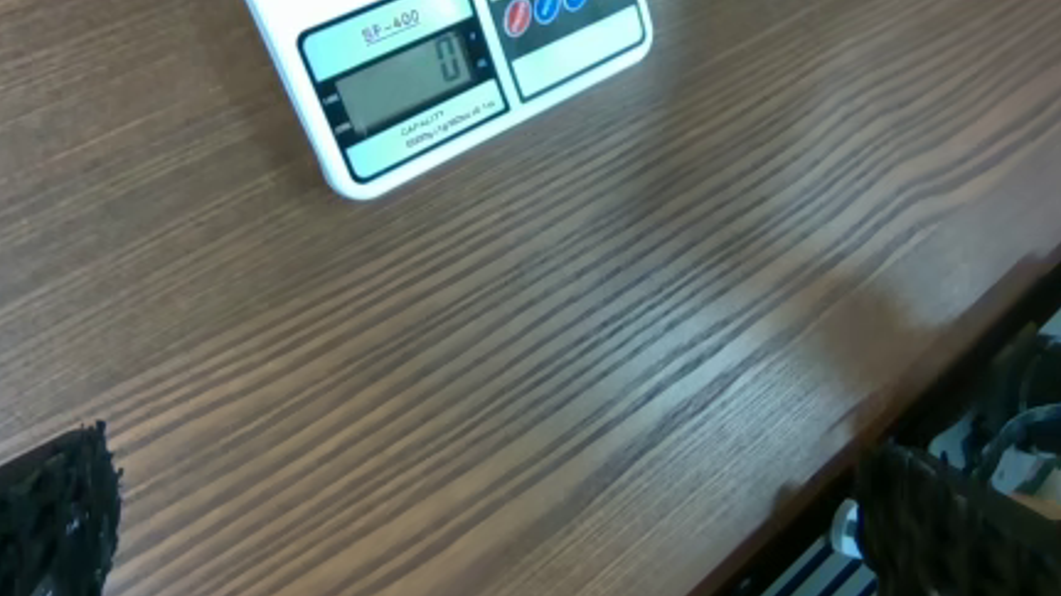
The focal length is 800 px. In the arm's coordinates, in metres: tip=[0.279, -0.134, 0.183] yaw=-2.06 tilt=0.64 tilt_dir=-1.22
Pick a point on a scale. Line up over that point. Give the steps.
Scale: pixel (446, 8)
Where the gripper would land: (244, 294)
Offset right in the picture ≈ 0.065 m
Offset up in the picture ≈ 0.101 m
Picture right, in the arm's axes = (cos(yaw), sin(yaw)) = (cos(-2.06), sin(-2.06)) = (-0.470, -0.883)
Picture up, in the arm's axes = (-sin(yaw), cos(yaw)) = (0.883, -0.470)
Move = offset right * picture right + offset up * picture up = 0.065 * (-0.470, -0.883) + 0.101 * (0.883, -0.470) = (0.059, -0.105) m
Target = tip + move = (0.279, -0.134) + (0.059, -0.105) = (0.338, -0.239) m
Length of the move = sqrt(0.059^2 + (-0.105)^2) = 0.120 m
Lined up before moving (within 0.02 m)? 0.120 >= 0.02, so no
